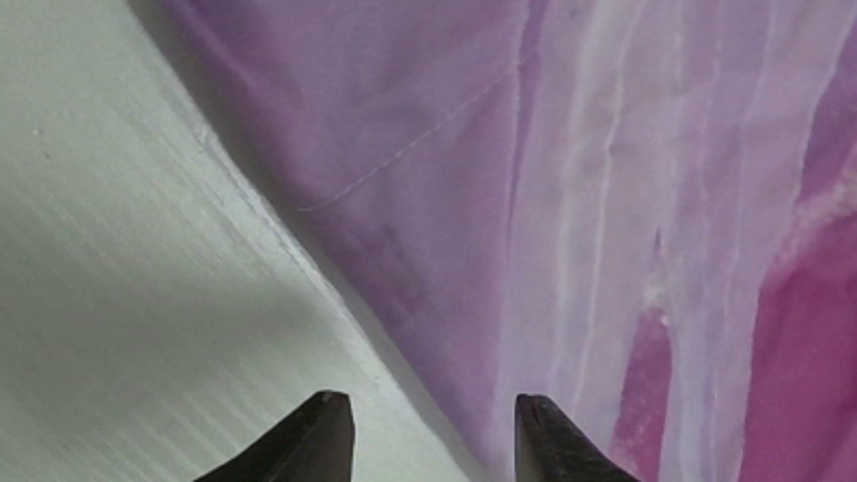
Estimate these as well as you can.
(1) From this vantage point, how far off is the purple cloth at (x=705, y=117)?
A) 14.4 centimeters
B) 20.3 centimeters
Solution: B
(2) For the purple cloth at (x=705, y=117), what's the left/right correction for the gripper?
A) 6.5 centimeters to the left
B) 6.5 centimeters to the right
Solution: B
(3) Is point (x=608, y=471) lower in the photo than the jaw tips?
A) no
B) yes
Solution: B
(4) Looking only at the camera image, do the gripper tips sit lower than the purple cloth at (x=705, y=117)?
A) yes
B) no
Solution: A
